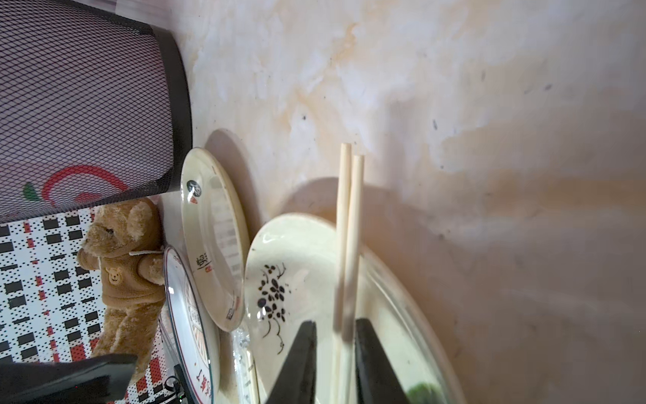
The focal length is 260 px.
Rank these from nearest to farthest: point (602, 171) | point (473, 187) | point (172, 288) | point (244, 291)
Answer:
point (602, 171) < point (473, 187) < point (244, 291) < point (172, 288)

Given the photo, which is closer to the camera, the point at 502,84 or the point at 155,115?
the point at 502,84

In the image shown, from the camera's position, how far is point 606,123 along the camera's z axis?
0.06m

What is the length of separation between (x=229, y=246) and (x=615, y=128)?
245 millimetres

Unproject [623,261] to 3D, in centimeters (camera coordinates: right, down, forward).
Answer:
(7.5, 1.4, 6.0)

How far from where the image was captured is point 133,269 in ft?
1.53

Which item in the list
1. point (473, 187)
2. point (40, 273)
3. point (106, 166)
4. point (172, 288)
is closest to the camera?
point (473, 187)

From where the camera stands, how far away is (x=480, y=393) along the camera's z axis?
0.09m

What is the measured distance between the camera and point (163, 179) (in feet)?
1.02

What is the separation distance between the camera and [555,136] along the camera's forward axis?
0.218 ft

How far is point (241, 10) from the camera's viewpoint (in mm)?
178

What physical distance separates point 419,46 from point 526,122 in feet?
0.14

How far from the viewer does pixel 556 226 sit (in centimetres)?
6.9

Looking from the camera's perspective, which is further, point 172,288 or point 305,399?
point 172,288

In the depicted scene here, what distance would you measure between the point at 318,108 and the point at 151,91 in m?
0.22

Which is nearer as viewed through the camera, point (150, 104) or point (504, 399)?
point (504, 399)

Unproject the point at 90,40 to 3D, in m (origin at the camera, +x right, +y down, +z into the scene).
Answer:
(-0.203, -0.132, 0.228)

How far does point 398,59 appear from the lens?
0.10m

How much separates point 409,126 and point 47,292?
840 mm

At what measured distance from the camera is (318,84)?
132 mm

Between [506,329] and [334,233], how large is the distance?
0.07 meters

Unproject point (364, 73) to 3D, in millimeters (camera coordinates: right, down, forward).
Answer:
(18, -52, 110)

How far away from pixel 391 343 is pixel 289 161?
0.11 m
